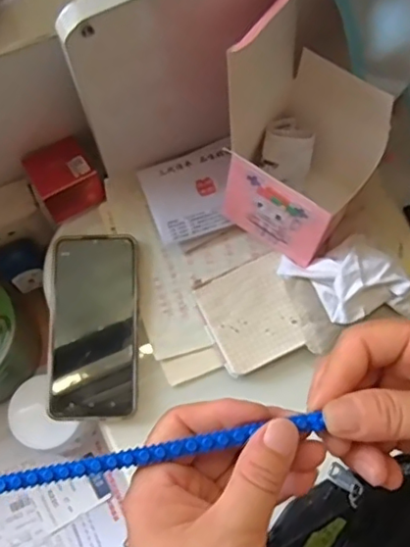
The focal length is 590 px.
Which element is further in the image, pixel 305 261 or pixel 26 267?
pixel 26 267

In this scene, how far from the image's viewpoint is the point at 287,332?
1.664ft

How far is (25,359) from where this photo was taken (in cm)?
65.5

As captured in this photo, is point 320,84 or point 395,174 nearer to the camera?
point 320,84

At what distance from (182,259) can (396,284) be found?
18.8 cm

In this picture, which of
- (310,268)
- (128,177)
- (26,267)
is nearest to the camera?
(310,268)

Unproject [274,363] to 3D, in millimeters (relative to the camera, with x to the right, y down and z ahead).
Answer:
(59, 78, 503)

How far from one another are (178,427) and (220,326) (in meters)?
0.255

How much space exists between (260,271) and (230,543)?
32.5 cm

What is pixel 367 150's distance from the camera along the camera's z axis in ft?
1.632

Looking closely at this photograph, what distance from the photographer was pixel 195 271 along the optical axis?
0.542 metres

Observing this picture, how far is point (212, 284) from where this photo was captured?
525 mm

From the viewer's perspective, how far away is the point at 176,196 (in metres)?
0.540

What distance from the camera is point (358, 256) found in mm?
484

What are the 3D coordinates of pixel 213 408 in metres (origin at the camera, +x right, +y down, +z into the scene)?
(0.004, 0.061, 0.262)

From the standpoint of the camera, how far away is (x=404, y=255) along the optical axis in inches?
21.32

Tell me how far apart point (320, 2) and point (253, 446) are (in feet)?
1.070

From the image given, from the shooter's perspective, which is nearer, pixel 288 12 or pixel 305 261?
pixel 288 12

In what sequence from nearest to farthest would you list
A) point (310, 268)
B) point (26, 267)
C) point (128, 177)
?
1. point (310, 268)
2. point (128, 177)
3. point (26, 267)

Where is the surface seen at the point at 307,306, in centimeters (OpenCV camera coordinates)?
(8.7, 2.9, 50.3)

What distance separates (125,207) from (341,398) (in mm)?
348

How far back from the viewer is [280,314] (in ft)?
1.681

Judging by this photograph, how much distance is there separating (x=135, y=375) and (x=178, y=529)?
0.908 ft
